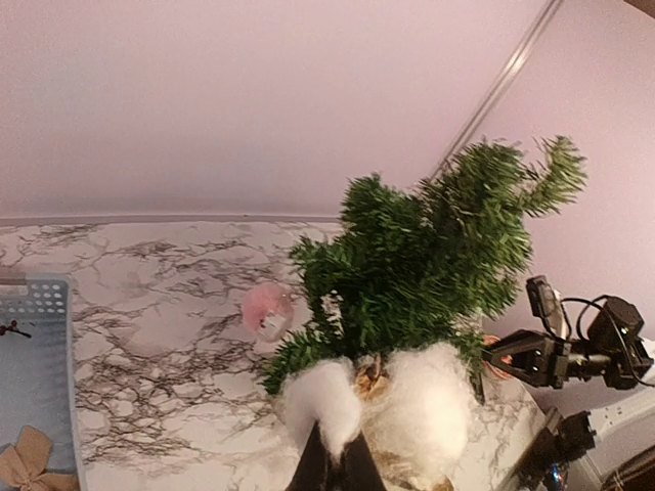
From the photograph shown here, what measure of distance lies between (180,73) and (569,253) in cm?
91.2

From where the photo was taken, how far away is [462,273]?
242 millimetres

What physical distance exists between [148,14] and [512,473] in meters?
0.990

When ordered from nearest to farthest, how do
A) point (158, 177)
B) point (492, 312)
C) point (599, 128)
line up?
point (492, 312) < point (158, 177) < point (599, 128)

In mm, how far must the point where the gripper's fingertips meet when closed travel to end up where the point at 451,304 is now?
174

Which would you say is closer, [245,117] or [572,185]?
[572,185]

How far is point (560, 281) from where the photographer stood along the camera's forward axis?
2.445 ft

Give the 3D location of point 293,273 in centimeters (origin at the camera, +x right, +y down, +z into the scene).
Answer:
(-7.9, 4.1, 66.6)

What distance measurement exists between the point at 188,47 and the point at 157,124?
0.138m

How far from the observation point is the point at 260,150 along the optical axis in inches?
25.39

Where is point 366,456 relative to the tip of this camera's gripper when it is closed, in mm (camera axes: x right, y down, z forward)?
(7, -6, -23)

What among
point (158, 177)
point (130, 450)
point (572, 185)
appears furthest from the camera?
point (158, 177)

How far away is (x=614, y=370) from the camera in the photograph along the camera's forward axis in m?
0.362

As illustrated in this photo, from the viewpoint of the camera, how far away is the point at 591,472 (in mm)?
595

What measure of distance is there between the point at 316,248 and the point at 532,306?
1.028ft

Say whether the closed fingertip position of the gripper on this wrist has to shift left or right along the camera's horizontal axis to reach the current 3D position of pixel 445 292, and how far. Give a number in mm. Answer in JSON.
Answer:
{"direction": "right", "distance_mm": 81}

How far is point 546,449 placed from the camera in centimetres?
55.5

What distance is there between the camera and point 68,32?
30.6 cm

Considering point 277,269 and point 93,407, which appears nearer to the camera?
point 93,407

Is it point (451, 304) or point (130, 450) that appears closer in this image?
point (451, 304)

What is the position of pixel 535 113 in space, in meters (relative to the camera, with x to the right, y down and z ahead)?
(0.536, -0.370, 0.760)

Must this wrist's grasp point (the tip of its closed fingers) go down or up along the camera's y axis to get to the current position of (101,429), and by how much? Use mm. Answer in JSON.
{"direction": "down", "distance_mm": 155}

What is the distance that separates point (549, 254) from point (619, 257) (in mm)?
191

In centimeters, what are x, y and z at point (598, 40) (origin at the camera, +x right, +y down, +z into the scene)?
(67.4, -54.0, 58.5)

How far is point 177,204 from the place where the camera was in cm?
62.7

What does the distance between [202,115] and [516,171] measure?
0.497m

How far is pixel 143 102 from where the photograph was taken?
0.452 meters
